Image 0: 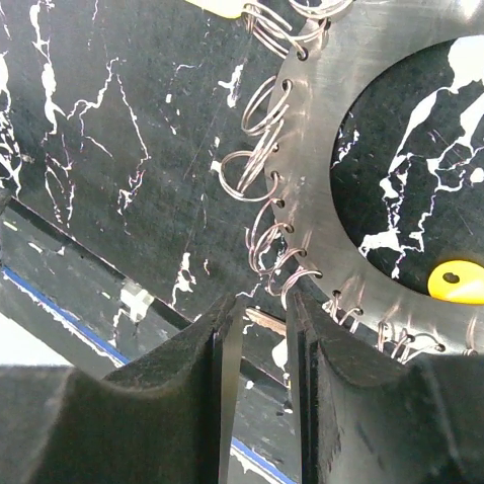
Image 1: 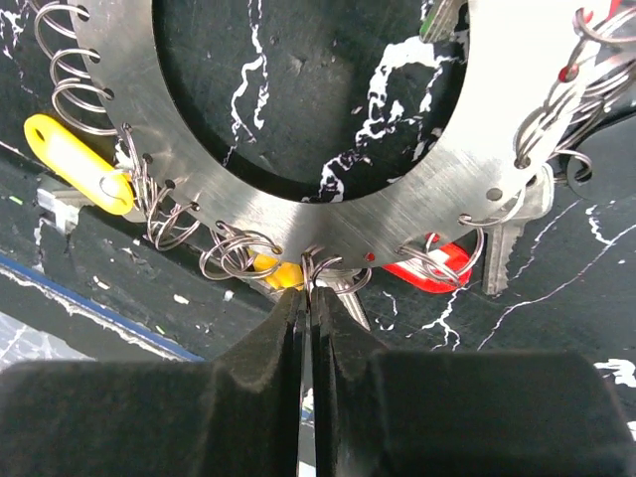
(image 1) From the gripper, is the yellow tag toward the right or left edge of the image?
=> Left.
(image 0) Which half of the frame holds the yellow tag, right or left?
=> Right.
